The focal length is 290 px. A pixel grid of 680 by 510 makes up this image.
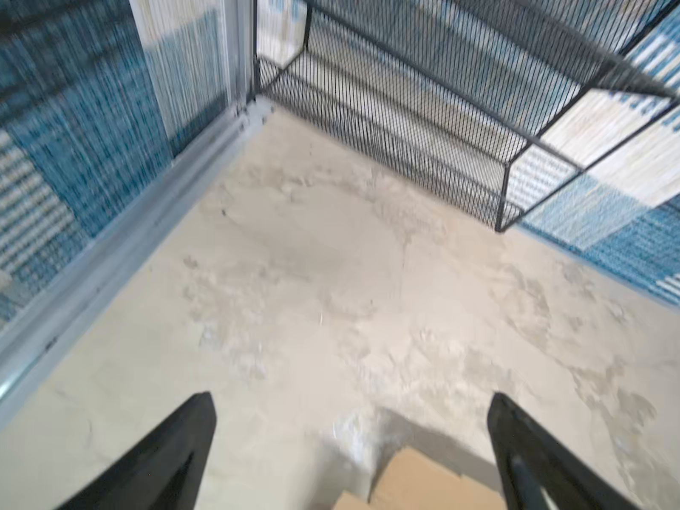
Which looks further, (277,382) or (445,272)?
(445,272)

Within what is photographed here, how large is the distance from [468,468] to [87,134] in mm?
474

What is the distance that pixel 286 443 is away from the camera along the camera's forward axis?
10.02 inches

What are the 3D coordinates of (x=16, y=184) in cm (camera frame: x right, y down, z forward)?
(-26.1, -5.3, 23.5)

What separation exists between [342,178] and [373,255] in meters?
0.121

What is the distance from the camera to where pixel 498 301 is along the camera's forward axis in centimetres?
38.3

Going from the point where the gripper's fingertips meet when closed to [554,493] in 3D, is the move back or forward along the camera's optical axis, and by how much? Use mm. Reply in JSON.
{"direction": "back", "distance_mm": 31}

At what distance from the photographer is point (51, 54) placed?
219mm

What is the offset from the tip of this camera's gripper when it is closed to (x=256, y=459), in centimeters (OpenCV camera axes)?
(-7.1, 11.1, 15.0)

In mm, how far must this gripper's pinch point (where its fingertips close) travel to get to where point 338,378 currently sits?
204

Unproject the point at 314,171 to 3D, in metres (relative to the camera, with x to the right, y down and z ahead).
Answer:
(-0.037, -0.112, 0.403)

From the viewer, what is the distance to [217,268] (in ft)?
1.008

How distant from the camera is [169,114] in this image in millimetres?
364

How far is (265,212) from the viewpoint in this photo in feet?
1.160

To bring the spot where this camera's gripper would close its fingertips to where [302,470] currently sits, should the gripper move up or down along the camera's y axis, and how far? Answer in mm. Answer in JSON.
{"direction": "down", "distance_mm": 123}

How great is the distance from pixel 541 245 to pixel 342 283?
1.156 ft

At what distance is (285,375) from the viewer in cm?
27.9

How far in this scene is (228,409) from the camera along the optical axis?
0.837 ft

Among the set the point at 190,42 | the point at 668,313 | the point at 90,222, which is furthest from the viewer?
the point at 668,313

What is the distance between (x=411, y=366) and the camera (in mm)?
312

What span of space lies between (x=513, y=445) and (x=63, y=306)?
0.382 m

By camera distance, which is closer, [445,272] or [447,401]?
[447,401]

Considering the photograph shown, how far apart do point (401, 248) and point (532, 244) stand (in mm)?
240

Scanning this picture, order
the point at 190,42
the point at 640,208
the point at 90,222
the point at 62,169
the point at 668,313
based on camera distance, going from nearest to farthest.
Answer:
the point at 62,169 < the point at 90,222 < the point at 190,42 < the point at 640,208 < the point at 668,313

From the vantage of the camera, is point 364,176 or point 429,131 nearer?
point 429,131

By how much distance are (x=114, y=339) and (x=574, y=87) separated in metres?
0.505

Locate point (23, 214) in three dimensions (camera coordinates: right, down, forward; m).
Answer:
(-0.271, -0.032, 0.250)
